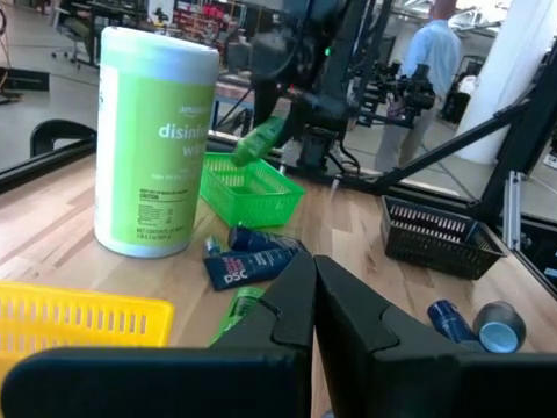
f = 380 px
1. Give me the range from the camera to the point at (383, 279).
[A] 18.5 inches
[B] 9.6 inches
A
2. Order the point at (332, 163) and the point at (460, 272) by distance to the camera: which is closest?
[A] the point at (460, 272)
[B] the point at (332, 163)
A
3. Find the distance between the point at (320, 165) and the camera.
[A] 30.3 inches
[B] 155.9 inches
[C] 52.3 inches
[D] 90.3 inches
A
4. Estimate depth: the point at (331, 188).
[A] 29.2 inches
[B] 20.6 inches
A
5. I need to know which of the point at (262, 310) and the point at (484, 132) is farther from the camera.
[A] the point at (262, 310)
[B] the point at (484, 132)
B
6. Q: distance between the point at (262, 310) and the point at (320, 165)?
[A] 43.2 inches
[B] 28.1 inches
B
